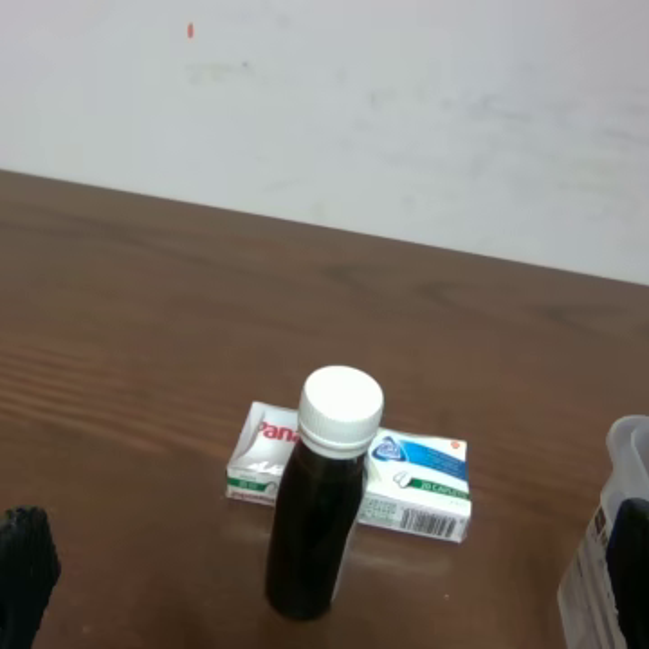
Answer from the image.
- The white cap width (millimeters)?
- 29 millimetres.
